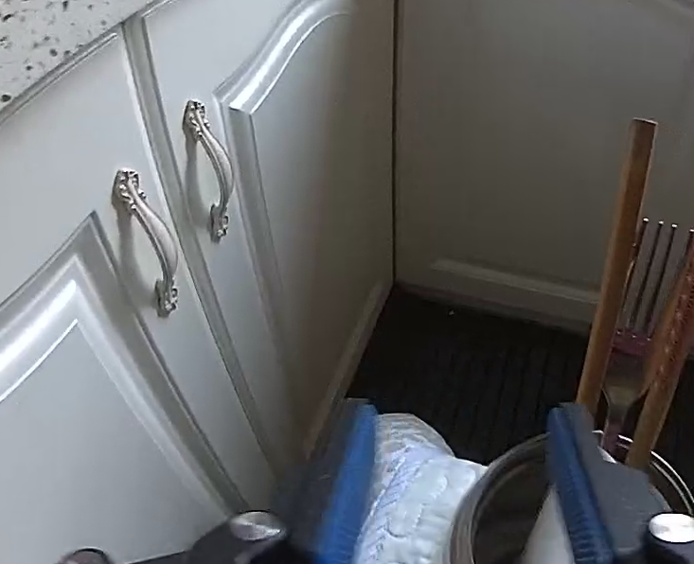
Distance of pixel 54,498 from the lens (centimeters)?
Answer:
around 29 cm
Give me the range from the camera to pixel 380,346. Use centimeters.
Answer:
around 97 cm
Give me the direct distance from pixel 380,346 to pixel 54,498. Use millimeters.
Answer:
around 717 mm
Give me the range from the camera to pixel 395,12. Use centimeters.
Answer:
around 67 cm
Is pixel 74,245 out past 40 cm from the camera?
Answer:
nope
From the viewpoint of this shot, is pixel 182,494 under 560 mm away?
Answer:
yep
